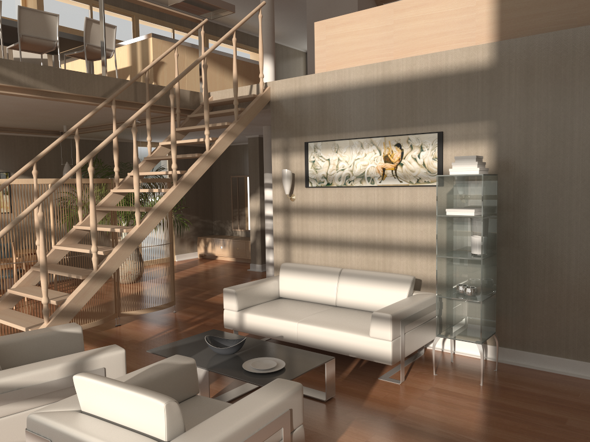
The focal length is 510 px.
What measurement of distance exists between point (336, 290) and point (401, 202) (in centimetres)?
104

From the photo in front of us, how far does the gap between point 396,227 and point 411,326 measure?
3.86ft

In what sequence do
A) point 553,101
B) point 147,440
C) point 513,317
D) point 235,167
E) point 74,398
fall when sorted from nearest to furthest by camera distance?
point 147,440 < point 74,398 < point 553,101 < point 513,317 < point 235,167

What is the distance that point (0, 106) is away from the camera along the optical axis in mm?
5743

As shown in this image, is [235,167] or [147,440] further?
[235,167]

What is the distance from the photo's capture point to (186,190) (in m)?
4.84

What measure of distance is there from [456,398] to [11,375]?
9.34 feet

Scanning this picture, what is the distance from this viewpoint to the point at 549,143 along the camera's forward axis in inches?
159

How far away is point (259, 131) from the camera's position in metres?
8.26

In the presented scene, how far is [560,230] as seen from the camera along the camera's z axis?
404 centimetres

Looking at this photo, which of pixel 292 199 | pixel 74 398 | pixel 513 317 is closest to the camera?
pixel 74 398

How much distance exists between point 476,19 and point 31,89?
4091 mm

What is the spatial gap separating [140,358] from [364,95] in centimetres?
326

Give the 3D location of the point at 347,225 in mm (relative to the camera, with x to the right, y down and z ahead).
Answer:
(536, 44, 5254)

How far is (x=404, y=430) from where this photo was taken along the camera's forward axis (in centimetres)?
320

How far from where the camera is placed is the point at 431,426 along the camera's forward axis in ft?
10.6

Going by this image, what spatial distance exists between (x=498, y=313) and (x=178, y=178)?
756 centimetres

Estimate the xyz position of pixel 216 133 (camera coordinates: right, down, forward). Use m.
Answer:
(-1.31, -1.45, 8.51)

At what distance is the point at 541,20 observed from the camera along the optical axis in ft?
13.8

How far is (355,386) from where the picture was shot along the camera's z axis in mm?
3900

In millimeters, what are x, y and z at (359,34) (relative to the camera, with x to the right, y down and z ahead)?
(664, -1909, 5232)

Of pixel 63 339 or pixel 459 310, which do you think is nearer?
pixel 63 339
